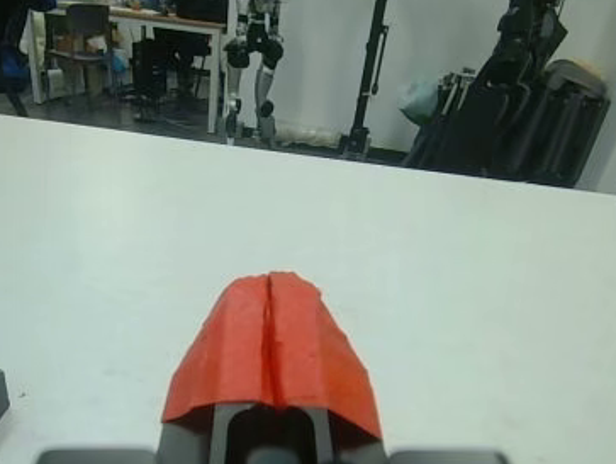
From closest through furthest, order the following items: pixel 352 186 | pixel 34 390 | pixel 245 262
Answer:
pixel 34 390 → pixel 245 262 → pixel 352 186

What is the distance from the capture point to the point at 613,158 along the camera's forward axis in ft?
7.444

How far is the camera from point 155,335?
27.6cm

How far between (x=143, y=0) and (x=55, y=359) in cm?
333.9

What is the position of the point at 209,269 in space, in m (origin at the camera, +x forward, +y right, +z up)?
(0.361, -0.070, -0.026)

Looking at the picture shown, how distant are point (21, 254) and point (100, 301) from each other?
88 mm

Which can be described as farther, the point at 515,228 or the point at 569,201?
the point at 569,201

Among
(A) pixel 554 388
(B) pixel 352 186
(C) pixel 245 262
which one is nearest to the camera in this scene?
(A) pixel 554 388

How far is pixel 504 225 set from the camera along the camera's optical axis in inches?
21.51

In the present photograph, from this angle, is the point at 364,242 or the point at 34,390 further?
the point at 364,242

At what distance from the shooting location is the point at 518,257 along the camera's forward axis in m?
0.469

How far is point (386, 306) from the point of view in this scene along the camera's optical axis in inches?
13.73

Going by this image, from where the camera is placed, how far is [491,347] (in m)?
0.322

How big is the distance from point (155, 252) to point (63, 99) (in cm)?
336.7

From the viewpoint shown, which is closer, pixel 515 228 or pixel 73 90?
pixel 515 228

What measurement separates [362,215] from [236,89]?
2352mm

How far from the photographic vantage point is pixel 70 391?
22.4 centimetres

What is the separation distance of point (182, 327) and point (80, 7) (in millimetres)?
3041

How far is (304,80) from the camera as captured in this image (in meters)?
3.184

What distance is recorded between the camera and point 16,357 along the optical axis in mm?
241

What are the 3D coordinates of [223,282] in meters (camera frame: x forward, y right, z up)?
(0.346, -0.058, -0.035)

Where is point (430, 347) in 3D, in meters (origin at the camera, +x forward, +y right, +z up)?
(0.311, 0.075, -0.071)

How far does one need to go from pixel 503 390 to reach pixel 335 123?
9.995ft
